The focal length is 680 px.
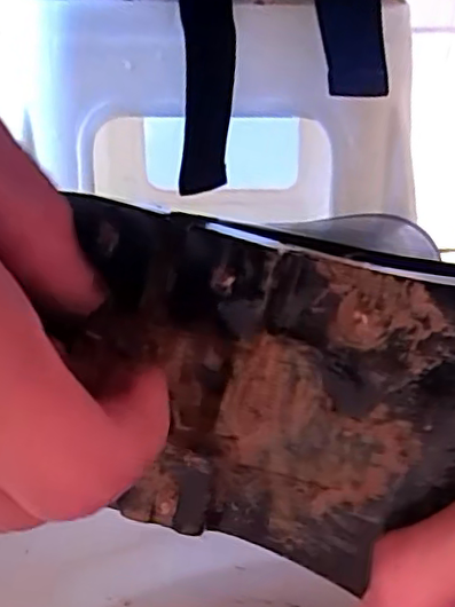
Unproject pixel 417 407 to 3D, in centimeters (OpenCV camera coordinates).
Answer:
(4.3, 2.4, 15.1)

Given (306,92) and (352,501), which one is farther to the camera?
(306,92)

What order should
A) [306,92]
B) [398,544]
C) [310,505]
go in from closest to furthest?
[398,544] < [310,505] < [306,92]

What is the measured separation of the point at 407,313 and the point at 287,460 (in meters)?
0.04

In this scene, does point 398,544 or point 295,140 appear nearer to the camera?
point 398,544

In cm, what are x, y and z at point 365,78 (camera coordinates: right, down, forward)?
(6.3, -10.0, 33.0)

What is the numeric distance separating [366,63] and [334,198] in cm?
9.3

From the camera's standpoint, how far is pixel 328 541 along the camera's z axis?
0.16 metres

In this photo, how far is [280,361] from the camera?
15.9 centimetres

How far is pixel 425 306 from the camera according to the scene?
6.00 inches

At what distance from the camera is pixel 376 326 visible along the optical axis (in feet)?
0.51

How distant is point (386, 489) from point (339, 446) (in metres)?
0.01

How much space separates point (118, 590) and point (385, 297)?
0.17 metres

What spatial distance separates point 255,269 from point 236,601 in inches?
6.61

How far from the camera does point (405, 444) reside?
0.15 meters

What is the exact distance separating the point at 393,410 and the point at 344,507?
2.6 centimetres

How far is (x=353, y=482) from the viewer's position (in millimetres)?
154

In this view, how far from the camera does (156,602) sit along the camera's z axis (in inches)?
10.26

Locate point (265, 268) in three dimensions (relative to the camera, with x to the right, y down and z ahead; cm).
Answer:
(0.9, -0.7, 15.4)

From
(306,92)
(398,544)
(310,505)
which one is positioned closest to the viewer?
(398,544)

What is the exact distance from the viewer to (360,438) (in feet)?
0.50

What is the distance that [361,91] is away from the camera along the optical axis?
0.34 meters
